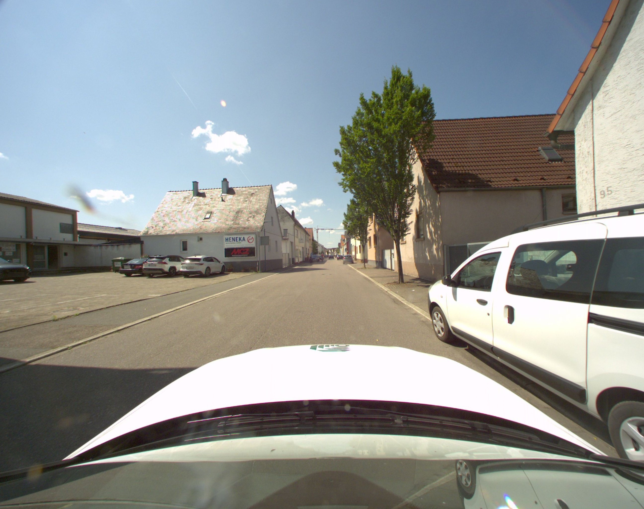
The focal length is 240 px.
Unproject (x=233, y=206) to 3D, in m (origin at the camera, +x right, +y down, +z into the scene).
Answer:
(-9.86, -4.86, 25.46)

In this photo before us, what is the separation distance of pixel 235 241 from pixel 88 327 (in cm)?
1779

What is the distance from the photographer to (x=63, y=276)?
19013 millimetres

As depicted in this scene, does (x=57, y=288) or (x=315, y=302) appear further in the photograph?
(x=57, y=288)

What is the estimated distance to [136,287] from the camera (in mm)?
12686

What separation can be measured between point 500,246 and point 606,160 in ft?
11.9

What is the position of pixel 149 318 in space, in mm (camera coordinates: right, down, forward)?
(-4698, 1720, 6401)

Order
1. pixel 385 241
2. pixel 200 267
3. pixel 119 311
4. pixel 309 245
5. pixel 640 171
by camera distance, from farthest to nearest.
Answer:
1. pixel 309 245
2. pixel 385 241
3. pixel 200 267
4. pixel 119 311
5. pixel 640 171

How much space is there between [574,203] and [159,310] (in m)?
10.7

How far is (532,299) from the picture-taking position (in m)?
2.26

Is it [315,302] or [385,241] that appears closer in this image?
[315,302]

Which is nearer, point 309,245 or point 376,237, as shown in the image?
point 376,237

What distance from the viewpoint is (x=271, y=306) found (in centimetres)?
722

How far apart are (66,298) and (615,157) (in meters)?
16.3

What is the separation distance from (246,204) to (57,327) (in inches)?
835

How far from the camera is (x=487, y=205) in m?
10.7

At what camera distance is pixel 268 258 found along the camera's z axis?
82.5ft

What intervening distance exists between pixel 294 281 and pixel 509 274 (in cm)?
1227

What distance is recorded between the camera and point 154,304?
27.1 ft

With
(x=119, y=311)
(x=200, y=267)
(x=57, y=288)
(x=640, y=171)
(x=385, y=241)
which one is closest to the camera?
(x=640, y=171)

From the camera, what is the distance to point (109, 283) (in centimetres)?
1440

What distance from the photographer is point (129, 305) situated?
791 cm

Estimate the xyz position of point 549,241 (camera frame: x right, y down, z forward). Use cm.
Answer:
(204, -11, 220)
